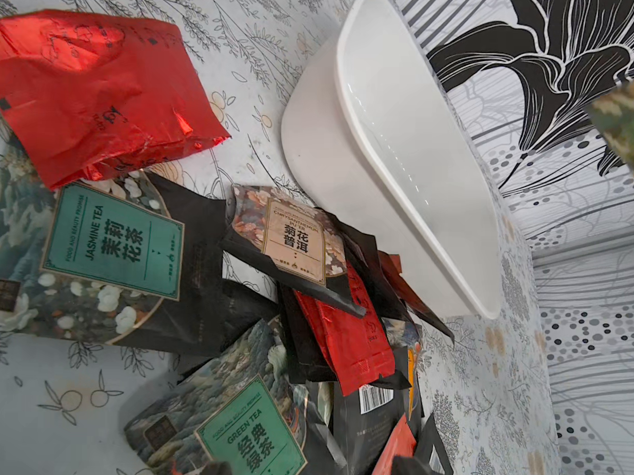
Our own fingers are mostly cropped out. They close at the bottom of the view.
Does the TCP fall short of the barcode at (374, 396) after 5 centimeters along its heading? Write 1 for yes and 0 for no.
1

to reach the barcode at (374, 396) do the jaws go right? Write 1 for yes and 0 for no.
1

